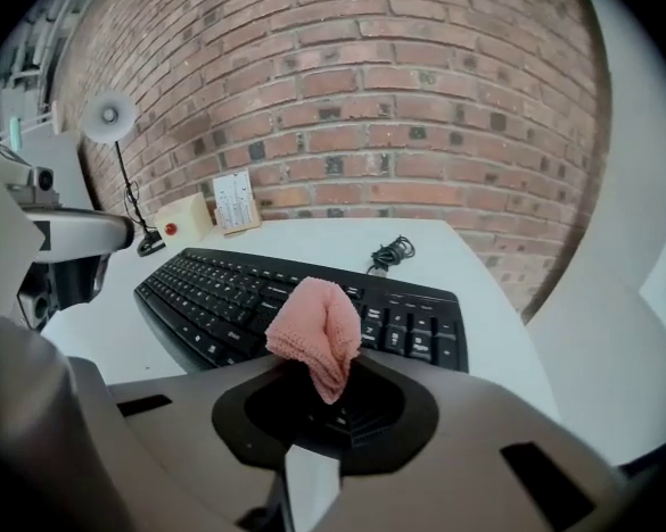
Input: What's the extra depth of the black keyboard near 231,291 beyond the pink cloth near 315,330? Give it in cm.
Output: 7.6 cm
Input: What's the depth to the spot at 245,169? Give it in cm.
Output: 35.7 cm
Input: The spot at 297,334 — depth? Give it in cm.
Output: 8.4 cm
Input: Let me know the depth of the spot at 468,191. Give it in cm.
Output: 31.1 cm
